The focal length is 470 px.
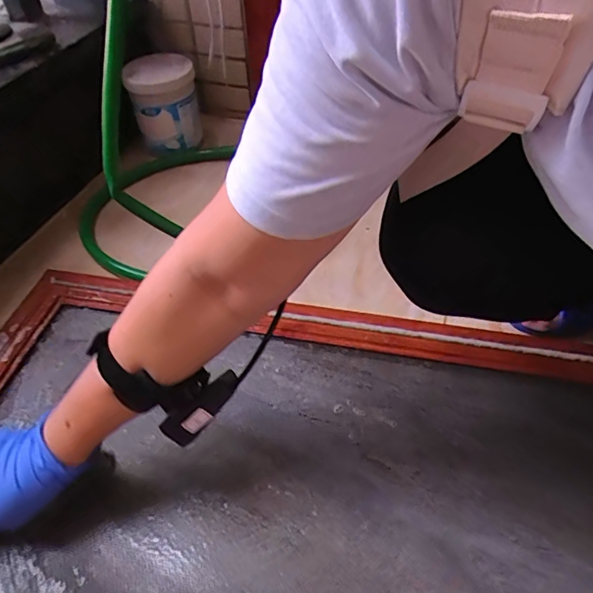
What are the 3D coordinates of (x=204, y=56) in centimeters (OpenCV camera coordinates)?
(-16.2, -42.4, 83.4)

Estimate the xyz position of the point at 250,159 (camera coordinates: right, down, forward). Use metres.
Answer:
(-0.024, -0.073, 0.251)

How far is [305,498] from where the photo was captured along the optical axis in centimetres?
45.1

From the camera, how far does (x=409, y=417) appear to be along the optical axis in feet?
1.62

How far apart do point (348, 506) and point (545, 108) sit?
0.38 metres

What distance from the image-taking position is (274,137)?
0.764 ft

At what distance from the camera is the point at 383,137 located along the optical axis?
0.695ft

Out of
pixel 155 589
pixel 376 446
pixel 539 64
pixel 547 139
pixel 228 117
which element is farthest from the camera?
pixel 228 117

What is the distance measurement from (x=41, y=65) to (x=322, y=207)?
2.020 ft

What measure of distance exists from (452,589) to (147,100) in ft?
2.48

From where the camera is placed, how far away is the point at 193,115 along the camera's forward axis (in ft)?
2.67

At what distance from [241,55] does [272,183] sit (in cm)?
69.6

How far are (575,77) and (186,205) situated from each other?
65.9 cm

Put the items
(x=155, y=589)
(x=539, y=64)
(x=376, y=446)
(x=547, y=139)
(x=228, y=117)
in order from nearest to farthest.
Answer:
(x=539, y=64)
(x=547, y=139)
(x=155, y=589)
(x=376, y=446)
(x=228, y=117)

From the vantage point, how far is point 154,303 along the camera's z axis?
0.33m

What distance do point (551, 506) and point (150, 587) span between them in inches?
14.39

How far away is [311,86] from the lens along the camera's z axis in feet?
0.68

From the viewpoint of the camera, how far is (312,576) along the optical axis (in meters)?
0.41

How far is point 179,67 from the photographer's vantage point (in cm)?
76.4

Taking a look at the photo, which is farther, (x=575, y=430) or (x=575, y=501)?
(x=575, y=430)

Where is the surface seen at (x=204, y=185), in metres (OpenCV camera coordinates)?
(-0.153, -0.186, 0.790)

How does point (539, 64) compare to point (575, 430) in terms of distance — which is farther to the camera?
point (575, 430)

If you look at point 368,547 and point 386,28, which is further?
point 368,547
